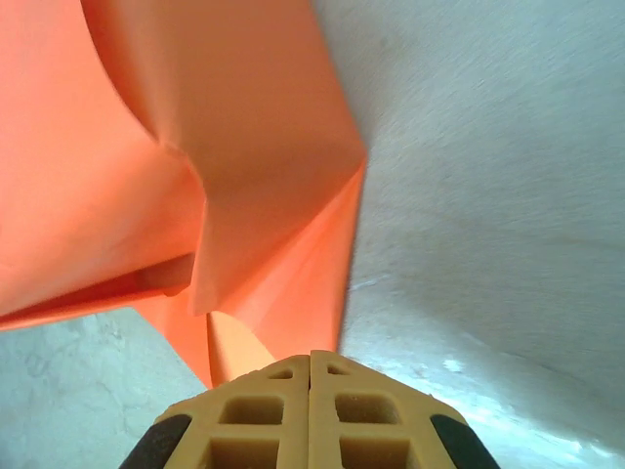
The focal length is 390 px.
Question: Calculate the distance from point (571, 347) to point (399, 253). (in cm) No need to be exact.
Answer: 5 cm

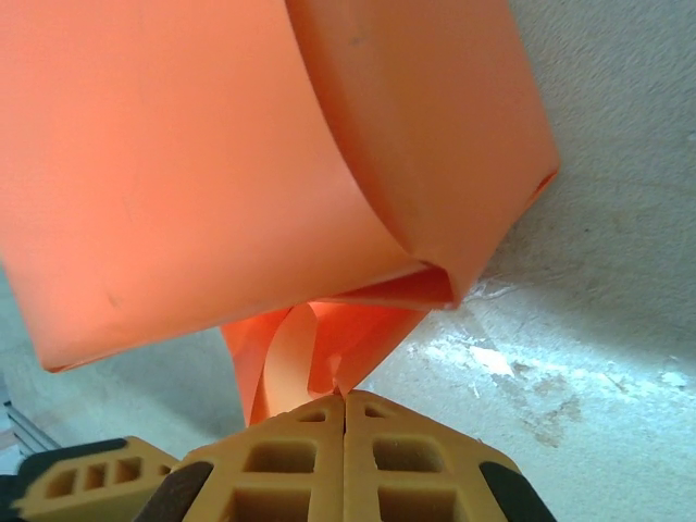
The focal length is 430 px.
Question: Calculate the distance from point (541, 159) to point (666, 473). (in cm) No need to be exact.
Answer: 8 cm

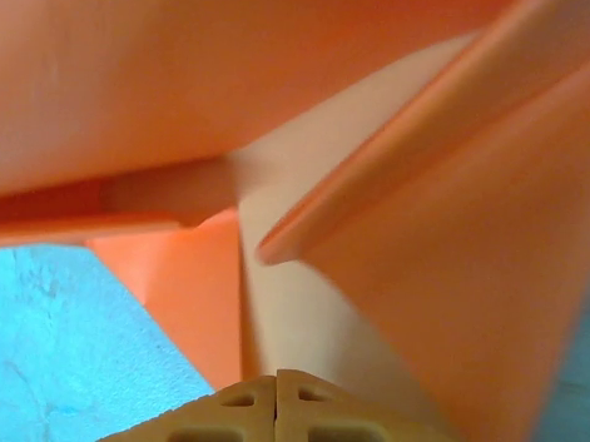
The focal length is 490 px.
Question: Calculate the distance from point (40, 332) to point (363, 391). (in cm) No need to be exact.
Answer: 13 cm

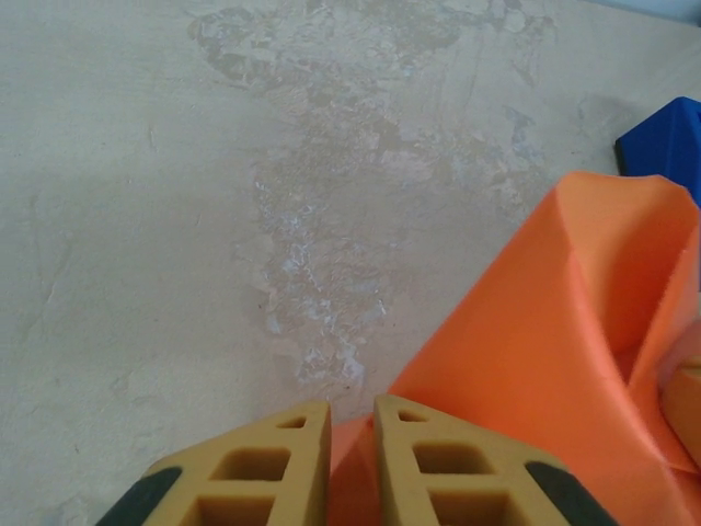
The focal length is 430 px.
Question: Calculate the distance from point (176, 326) to point (564, 256). (in cm) No need to be exact.
Answer: 21 cm

